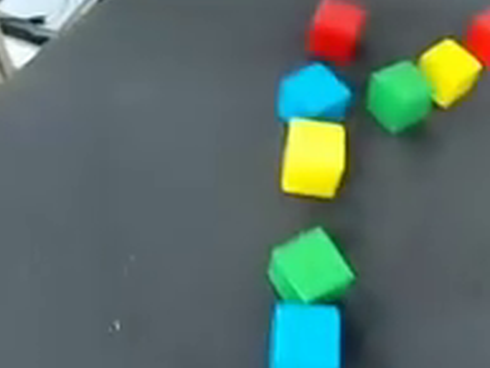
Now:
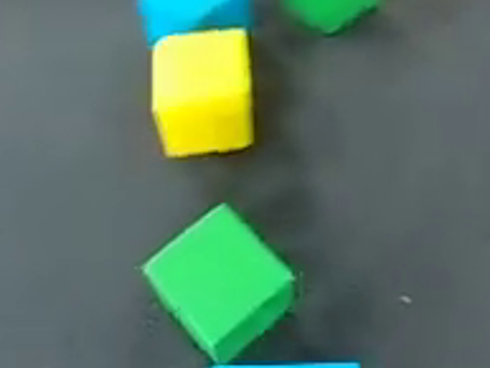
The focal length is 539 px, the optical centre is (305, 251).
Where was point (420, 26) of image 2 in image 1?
[453, 137]
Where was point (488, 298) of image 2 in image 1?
[458, 316]
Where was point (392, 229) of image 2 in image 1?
[409, 265]
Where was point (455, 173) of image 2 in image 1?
[453, 239]
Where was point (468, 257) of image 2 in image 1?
[451, 290]
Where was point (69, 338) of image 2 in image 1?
[203, 289]
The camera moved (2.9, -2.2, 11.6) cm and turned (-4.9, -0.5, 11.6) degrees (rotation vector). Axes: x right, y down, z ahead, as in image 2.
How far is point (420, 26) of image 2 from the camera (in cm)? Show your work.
In image 1: (453, 137)
Lens distortion: too large to triangulate
Depth ≈ 21.9 cm
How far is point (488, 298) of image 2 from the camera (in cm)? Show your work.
In image 1: (458, 316)
Lens distortion: too large to triangulate
Depth ≈ 17.4 cm
